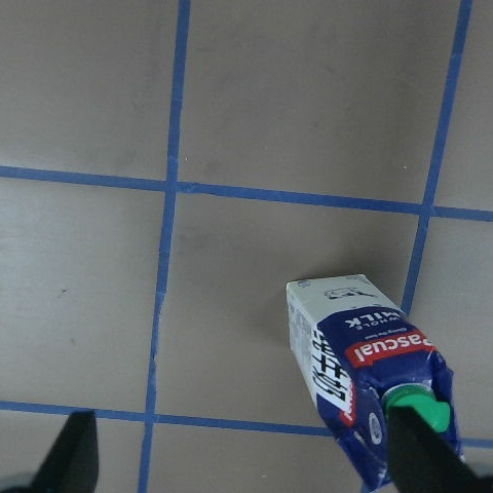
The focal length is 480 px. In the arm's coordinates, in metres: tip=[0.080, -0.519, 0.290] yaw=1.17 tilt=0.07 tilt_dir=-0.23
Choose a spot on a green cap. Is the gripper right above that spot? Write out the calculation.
Green cap: at (414, 395)
Spot straight below the gripper: (214, 255)
Gap right in the image ≈ 0.109 m
Gap up in the image ≈ -0.049 m
Image right, in the arm's axes = (cos(yaw), sin(yaw)) = (cos(1.17), sin(1.17)) = (0.390, 0.921)
Image up, in the arm's axes = (-sin(yaw), cos(yaw)) = (-0.921, 0.390)
Move = gap right · image right + gap up · image up = 0.109 · (0.390, 0.921) + (-0.049) · (-0.921, 0.390) = (0.088, 0.081) m
New position = tip + move = (0.080, -0.519) + (0.088, 0.081) = (0.168, -0.438) m
Length of the move = √(0.088² + 0.081²) = 0.120 m
Lined up (within 0.02 m)? 0.120 ≥ 0.02, so no
